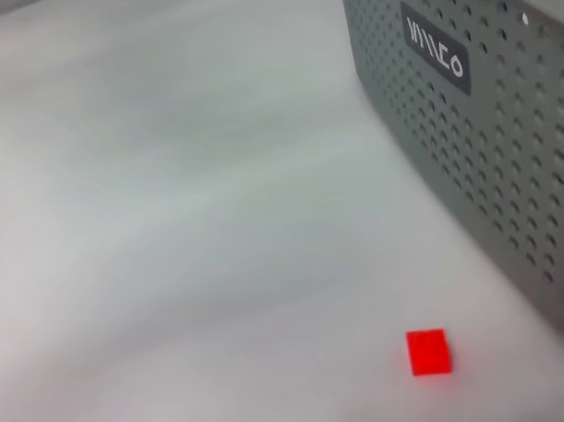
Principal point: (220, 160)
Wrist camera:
Prompt: If the camera's axes are x right, y down, z forward, what are the coordinates of the black label relative to the camera, in centimetres?
Response: (8.4, -5.0, 27.1)

